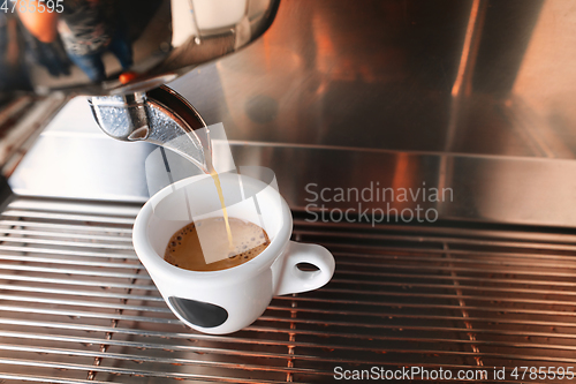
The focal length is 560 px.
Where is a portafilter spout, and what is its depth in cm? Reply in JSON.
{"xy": [156, 122], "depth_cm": 19.3}
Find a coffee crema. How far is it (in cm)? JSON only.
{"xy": [216, 245], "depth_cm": 24.3}
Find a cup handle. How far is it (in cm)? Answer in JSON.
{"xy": [304, 277], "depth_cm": 23.2}
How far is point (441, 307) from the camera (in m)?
0.238
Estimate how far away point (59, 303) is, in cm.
23.8
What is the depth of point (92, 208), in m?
0.290
